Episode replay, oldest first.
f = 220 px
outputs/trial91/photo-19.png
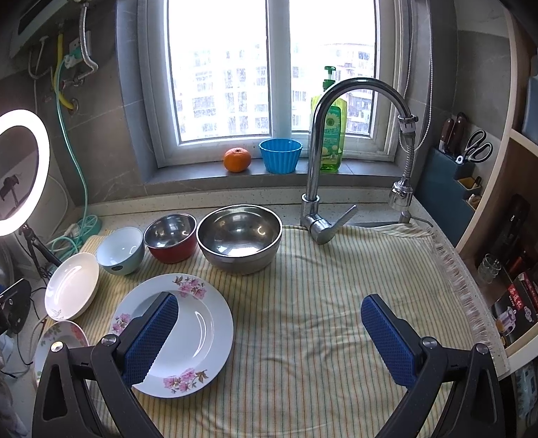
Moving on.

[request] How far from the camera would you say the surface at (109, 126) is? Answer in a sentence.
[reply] The surface at (109, 126) is at a depth of 43.3 centimetres.
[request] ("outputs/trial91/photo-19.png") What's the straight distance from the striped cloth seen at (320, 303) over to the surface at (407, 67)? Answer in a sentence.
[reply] As the crow flies, the striped cloth seen at (320, 303) to the surface at (407, 67) is 71.0 centimetres.
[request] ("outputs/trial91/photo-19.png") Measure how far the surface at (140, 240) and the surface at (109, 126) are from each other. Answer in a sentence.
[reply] A straight line from the surface at (140, 240) to the surface at (109, 126) would be 34.8 centimetres long.
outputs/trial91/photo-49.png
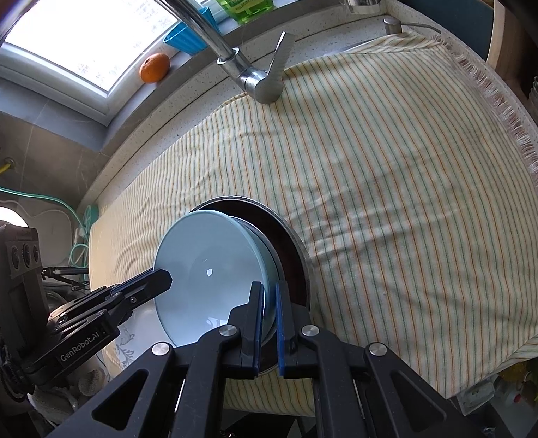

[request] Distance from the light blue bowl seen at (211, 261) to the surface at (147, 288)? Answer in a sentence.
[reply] The 3D distance between the surface at (147, 288) and the light blue bowl seen at (211, 261) comes to 5.6 centimetres.
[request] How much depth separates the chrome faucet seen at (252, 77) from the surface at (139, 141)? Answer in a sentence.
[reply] Behind the chrome faucet seen at (252, 77), at a greater camera distance, sits the surface at (139, 141), by 23.2 centimetres.
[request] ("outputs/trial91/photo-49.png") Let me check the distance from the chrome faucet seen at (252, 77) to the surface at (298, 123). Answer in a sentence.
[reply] In the real scene, the chrome faucet seen at (252, 77) and the surface at (298, 123) are separated by 8.5 centimetres, point to point.
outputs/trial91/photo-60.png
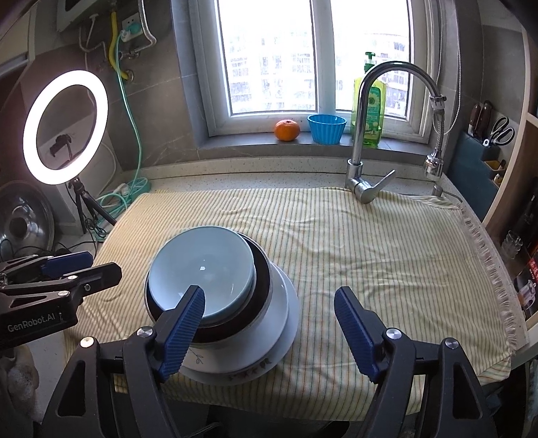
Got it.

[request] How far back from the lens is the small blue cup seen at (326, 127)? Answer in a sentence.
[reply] The estimated depth of the small blue cup seen at (326, 127) from the camera is 53.9 centimetres.
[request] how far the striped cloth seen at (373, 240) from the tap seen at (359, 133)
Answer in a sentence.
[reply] distance from the striped cloth seen at (373, 240) to the tap seen at (359, 133) is roughly 22.0 centimetres
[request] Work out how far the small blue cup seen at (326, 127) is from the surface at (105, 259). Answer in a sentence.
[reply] Measured in 3D, the distance from the small blue cup seen at (326, 127) to the surface at (105, 259) is 63.6 centimetres.
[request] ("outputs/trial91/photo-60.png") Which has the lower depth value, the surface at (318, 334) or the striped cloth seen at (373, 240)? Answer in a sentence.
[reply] Between the striped cloth seen at (373, 240) and the surface at (318, 334), the nearer to the camera turns out to be the surface at (318, 334).
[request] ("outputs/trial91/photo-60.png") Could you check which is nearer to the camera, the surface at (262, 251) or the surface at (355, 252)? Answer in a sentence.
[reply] Of the surface at (262, 251) and the surface at (355, 252), the camera is closer to the surface at (262, 251).
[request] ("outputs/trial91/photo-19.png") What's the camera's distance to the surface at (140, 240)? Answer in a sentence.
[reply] Relative to the camera, the surface at (140, 240) sits at a depth of 37.0 centimetres.
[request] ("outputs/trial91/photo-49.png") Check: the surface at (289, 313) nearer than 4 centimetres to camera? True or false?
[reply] false
